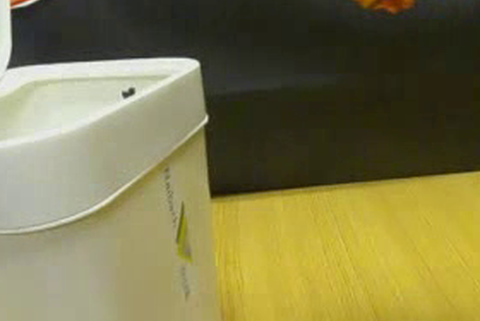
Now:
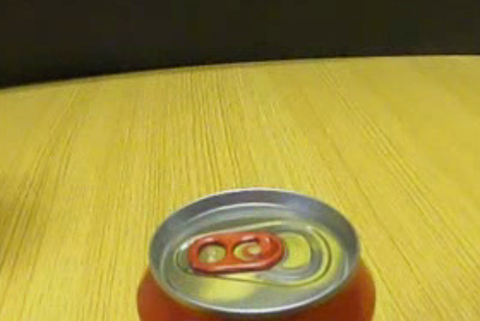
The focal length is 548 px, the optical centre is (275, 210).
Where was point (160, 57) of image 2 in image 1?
[285, 178]
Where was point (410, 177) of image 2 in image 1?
[478, 282]
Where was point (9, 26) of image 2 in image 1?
hidden
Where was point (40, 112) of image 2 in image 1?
hidden
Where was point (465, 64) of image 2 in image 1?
out of view
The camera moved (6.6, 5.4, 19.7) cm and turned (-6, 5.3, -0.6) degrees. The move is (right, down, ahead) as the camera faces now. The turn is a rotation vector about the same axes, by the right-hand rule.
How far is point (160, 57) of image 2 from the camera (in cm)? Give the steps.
Match in image 1: (285, 178)
Lens distortion: too large to triangulate
Depth by eye: about 55.2 cm
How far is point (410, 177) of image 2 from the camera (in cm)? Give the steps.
Match in image 1: (478, 282)
Lens distortion: too large to triangulate
Depth by eye: about 36.5 cm
